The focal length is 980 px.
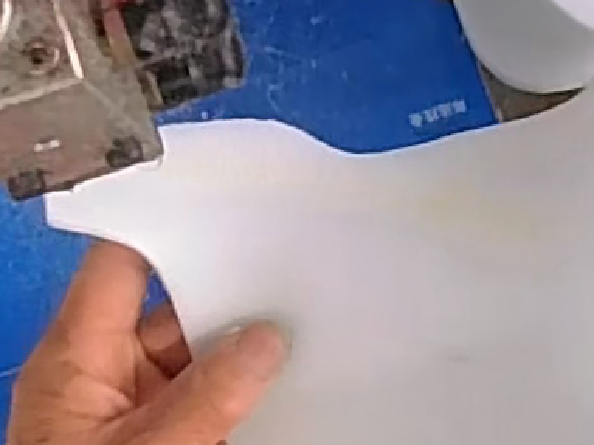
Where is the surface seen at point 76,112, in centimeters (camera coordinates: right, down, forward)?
(-4.2, -2.1, 19.1)

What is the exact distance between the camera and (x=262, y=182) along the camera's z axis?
313 mm

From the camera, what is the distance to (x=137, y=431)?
286 millimetres

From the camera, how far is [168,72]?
23.9 centimetres

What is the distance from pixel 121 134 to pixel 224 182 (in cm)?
9.7

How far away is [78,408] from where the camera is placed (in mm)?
290

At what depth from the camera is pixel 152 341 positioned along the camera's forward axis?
31.8 centimetres

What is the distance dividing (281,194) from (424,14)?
212 mm

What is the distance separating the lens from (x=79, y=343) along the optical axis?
29.7 cm

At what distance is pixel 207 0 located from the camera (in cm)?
20.7

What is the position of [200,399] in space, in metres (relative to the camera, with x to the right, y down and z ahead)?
(-0.029, 0.053, 0.292)

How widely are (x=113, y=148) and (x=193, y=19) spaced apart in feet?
0.111

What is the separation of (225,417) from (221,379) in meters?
0.012

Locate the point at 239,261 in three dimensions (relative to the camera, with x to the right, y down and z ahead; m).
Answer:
(-0.018, 0.012, 0.310)

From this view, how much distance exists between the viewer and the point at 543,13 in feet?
1.306

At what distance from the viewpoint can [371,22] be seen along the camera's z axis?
1.608 feet

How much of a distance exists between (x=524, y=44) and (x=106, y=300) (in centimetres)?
20.7

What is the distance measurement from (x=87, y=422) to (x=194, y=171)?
0.084 m
